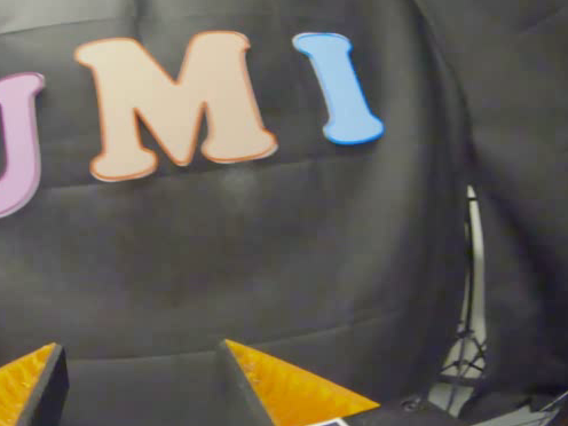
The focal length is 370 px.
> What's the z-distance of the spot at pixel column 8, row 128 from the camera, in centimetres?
50.5
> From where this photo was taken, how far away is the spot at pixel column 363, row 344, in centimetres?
70.0
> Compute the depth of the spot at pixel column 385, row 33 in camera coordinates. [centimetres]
86.4
